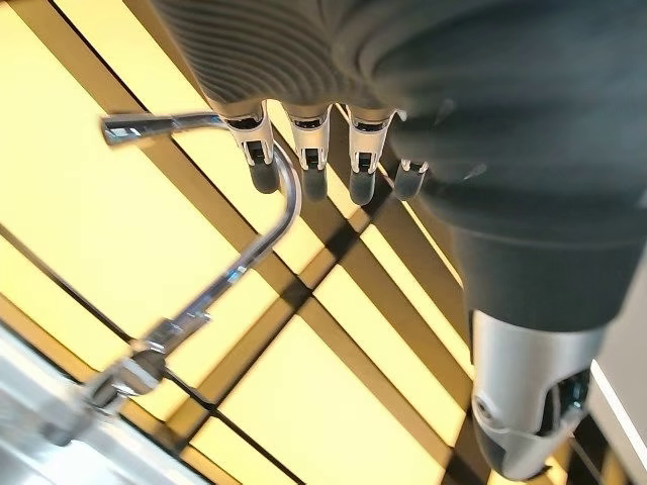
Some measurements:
- further back: the spot at pixel column 308, row 38 or the spot at pixel column 375, row 389: The spot at pixel column 375, row 389.
- sensor-to-spot at pixel column 483, row 184 distance: 58 millimeters.
- camera range to the spot at pixel column 476, row 252: 68 millimeters.
- the spot at pixel column 544, row 363 camera range: 74 millimeters.
- est. distance the spot at pixel column 544, row 363 to the spot at pixel column 308, row 38: 87 millimeters.
- the spot at pixel column 317, row 117 distance to camera: 132 millimeters.
- lens-to-spot at pixel column 349, row 311 distance: 834 millimeters.
